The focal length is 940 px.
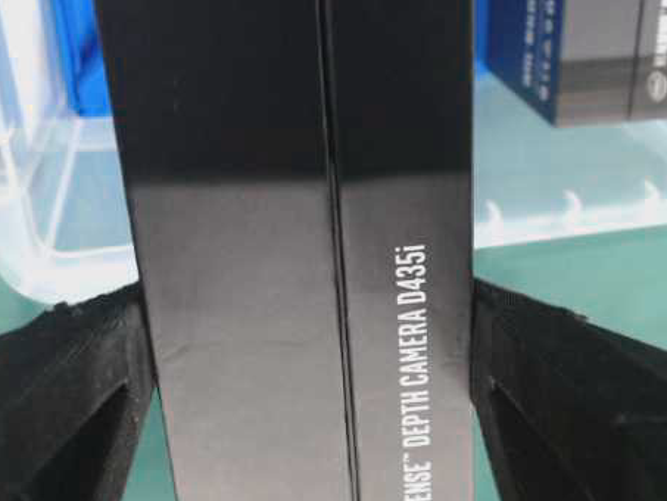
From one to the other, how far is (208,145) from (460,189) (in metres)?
0.038

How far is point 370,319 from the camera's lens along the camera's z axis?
0.152 m

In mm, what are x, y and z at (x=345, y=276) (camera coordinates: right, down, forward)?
(2, 4, 148)

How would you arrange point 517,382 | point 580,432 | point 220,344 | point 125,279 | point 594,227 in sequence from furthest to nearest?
point 594,227
point 125,279
point 220,344
point 517,382
point 580,432

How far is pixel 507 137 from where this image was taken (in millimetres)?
409

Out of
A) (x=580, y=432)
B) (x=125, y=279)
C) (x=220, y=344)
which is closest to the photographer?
(x=580, y=432)

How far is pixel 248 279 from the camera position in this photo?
0.147 meters

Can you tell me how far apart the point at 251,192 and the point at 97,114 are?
0.303 metres

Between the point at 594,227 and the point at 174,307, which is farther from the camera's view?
the point at 594,227

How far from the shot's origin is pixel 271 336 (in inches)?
5.98

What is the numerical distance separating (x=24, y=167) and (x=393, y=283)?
198 millimetres

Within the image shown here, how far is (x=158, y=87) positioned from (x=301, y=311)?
42mm

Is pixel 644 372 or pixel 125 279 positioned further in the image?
pixel 125 279

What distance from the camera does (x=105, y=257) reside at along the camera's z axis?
1.036 feet

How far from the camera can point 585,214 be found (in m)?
0.346

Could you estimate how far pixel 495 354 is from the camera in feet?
0.460

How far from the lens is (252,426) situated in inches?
6.23

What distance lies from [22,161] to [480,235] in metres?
0.161

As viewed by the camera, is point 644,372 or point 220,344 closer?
point 644,372

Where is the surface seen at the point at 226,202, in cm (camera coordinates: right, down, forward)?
(-1.6, -0.7, 14.2)

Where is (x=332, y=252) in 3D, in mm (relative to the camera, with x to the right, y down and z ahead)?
(0, 0, 146)

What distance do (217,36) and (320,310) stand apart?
0.151ft

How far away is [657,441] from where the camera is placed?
0.299 feet
